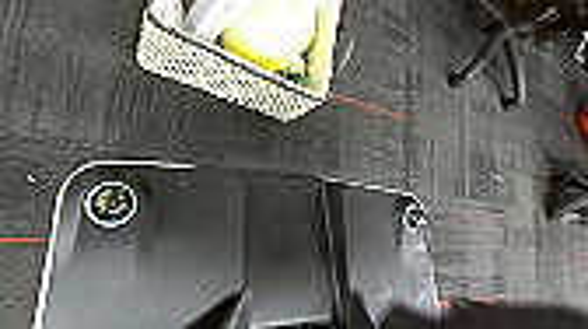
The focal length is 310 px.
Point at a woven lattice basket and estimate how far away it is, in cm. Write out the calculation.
Position in the image: (187, 61)
Edges: (141, 37), (303, 112)
Size in the image = sqrt((303 - 141)**2 + (112 - 37)**2) = 179 px
Physical size ~ 36.7 cm
Depth = focal length * physical size / size in the image = 310 * 36.7 / 179 = 63.6 cm
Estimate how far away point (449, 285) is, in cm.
111.2
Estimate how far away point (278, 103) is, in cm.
72.8
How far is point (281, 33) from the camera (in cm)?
66.0
